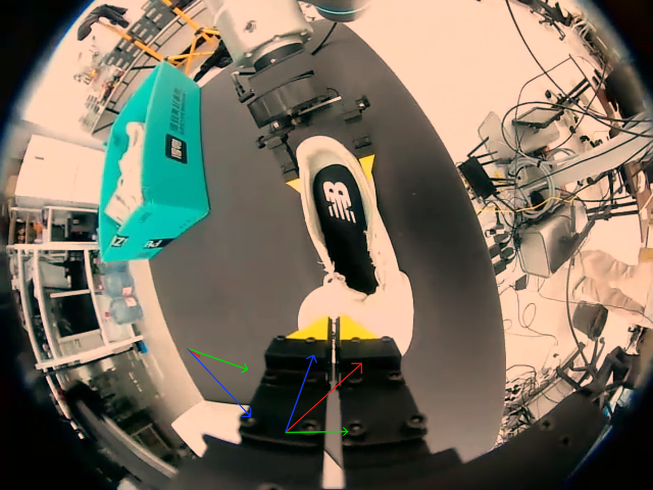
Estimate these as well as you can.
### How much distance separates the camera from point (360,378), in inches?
Its depth is about 2.8 in.

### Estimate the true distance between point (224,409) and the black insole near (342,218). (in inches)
That's roughly 19.3 in.

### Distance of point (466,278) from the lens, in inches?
Estimated at 10.4 in.

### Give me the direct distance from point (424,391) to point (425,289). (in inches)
Close to 7.4 in.

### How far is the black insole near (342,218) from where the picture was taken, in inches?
Its depth is about 10.6 in.

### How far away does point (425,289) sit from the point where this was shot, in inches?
Maybe 10.9 in.

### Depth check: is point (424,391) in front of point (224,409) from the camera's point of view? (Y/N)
Y

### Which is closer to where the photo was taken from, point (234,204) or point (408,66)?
Point (234,204), by the look of it.

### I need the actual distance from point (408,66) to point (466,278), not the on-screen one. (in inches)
Roughly 55.0 in in a straight line.

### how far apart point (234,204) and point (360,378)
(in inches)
Roughly 13.8 in in a straight line.

